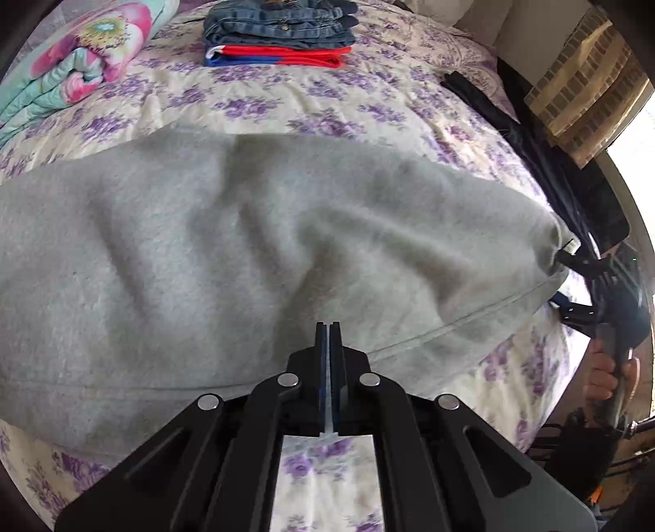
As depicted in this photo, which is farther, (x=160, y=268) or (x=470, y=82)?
(x=470, y=82)

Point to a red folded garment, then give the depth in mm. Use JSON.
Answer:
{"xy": [283, 55], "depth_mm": 266}

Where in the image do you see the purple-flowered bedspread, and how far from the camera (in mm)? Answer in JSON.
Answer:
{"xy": [310, 102], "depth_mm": 235}

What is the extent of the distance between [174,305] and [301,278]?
7.5cm

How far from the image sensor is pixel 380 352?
0.456ft

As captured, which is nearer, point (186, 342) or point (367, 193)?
point (186, 342)

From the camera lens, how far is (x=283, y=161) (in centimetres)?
15.8

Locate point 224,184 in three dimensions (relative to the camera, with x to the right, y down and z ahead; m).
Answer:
(-0.067, -0.055, 0.151)

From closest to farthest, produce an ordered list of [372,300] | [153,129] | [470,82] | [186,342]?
[186,342], [372,300], [153,129], [470,82]

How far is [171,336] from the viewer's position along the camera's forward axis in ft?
0.372

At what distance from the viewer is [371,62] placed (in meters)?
0.347

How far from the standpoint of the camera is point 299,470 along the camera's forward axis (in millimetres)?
108

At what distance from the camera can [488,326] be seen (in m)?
0.163

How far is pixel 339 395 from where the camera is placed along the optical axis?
7.4cm

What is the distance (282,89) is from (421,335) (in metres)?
0.288

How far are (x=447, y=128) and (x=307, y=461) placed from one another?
428 mm

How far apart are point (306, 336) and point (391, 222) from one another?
0.096m

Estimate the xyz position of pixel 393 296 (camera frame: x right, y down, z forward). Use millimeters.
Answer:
(42, 18, 153)

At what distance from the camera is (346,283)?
147 millimetres
